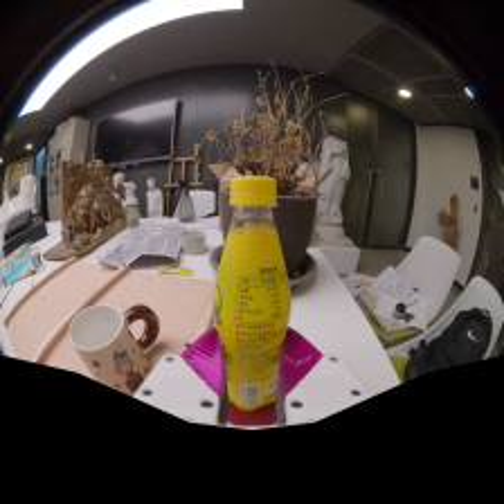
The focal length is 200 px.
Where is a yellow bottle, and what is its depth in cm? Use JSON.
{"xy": [253, 293], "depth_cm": 10.3}
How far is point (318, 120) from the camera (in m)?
2.187
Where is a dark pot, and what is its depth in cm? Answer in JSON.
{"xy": [295, 217], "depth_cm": 38.4}
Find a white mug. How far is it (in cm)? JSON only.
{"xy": [102, 336], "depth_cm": 19.0}
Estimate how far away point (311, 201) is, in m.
0.399
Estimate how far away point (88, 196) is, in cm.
59.3
